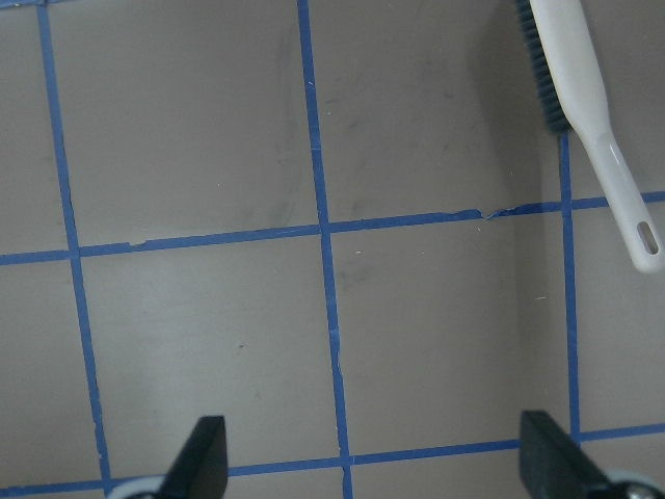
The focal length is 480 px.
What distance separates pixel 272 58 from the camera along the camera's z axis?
45.5cm

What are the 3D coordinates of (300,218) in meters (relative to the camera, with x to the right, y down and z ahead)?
(-0.037, -0.027, 0.471)

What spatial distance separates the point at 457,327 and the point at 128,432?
35.2 cm

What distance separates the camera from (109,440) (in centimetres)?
49.0

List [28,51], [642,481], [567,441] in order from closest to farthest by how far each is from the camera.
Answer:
1. [567,441]
2. [28,51]
3. [642,481]

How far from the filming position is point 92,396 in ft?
1.591

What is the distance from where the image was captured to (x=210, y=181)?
46.5 cm

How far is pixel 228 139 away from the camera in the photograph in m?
0.462

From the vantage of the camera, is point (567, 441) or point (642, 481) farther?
point (642, 481)

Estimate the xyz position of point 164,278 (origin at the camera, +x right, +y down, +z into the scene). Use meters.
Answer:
(-0.172, 0.031, 0.474)

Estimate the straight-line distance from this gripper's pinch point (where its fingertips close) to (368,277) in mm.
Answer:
320

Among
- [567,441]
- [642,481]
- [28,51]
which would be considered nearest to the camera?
[567,441]

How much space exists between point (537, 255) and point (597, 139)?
123mm

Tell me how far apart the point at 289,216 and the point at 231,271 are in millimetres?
79

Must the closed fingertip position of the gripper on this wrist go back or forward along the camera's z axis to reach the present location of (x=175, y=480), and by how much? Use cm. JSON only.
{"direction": "back", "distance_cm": 5.0}

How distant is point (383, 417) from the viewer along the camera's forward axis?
49.2 centimetres

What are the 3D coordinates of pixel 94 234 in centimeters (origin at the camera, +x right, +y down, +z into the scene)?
(-23.9, -1.2, 46.9)

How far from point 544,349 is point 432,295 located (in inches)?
5.06

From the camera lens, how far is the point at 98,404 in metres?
0.486

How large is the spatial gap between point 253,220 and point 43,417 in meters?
0.295

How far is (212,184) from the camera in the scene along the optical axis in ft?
1.528

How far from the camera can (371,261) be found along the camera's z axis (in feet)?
1.563

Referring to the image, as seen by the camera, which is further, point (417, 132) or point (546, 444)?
point (417, 132)

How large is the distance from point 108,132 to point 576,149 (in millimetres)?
452

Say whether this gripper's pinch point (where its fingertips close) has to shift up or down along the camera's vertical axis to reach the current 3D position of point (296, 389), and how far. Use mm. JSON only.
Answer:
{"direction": "down", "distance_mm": 85}

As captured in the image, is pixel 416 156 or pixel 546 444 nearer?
pixel 546 444

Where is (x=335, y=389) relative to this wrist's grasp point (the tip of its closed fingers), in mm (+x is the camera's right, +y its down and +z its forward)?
(-15, 85, 329)
